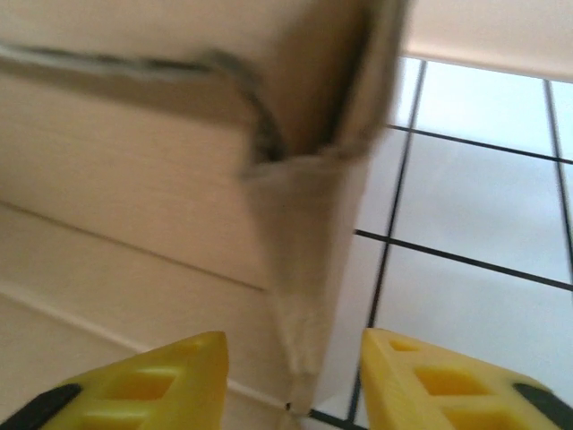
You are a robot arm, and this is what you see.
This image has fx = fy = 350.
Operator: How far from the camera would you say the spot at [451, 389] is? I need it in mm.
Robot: 71 mm
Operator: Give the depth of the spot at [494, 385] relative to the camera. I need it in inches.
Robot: 2.4 in
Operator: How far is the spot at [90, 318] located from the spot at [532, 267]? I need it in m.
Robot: 0.240 m
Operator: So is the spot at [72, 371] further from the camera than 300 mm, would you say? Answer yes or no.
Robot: no
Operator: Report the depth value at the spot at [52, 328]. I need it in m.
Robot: 0.180 m
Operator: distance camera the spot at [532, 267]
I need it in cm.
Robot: 19.4 cm
